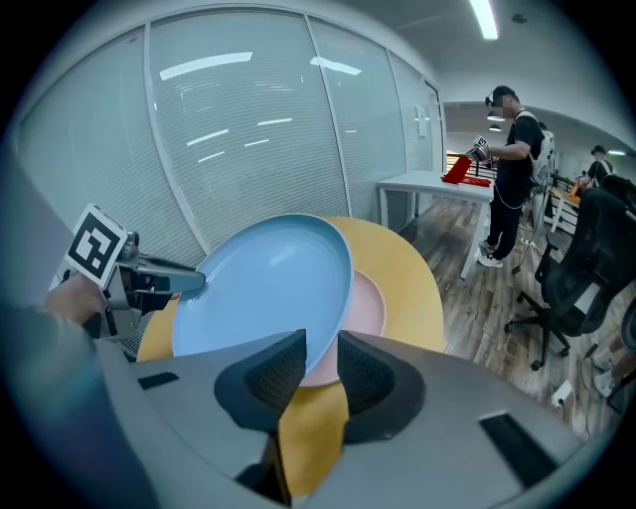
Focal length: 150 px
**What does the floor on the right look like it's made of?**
It seems to be made of wood or wood-look planks.

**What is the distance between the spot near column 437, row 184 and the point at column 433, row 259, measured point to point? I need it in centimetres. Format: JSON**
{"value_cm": 75.9}

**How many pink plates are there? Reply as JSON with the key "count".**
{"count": 1}

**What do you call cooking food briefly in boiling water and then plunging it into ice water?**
Blanching

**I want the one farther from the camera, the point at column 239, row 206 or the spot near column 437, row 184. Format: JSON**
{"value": "spot near column 437, row 184"}

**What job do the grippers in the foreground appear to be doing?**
Handling or stacking plates

